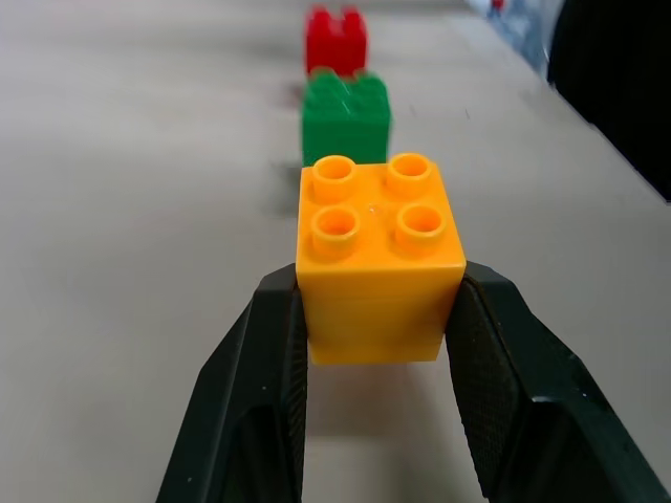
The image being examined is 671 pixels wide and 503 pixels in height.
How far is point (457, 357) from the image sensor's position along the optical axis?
85mm

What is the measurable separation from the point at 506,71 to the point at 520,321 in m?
0.256

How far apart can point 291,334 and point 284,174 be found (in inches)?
4.50

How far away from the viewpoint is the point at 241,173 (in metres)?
0.172

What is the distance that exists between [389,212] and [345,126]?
51mm

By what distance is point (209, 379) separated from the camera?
0.065 m

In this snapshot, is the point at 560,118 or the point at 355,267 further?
the point at 560,118

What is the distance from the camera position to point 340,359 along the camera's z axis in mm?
93

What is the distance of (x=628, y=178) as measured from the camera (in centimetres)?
18.2

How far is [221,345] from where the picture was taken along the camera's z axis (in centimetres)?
7.0

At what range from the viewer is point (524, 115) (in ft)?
0.732

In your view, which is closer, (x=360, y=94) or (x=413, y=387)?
(x=413, y=387)

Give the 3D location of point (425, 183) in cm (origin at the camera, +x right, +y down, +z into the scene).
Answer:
(2.0, -1.5, 9.1)

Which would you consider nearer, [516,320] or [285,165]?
[516,320]

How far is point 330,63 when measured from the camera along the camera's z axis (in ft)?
0.655

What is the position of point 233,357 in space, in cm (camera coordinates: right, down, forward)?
(-1.7, 1.7, 6.7)

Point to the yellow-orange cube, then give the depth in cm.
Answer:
(377,253), 8.1 cm

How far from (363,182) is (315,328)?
0.114 ft
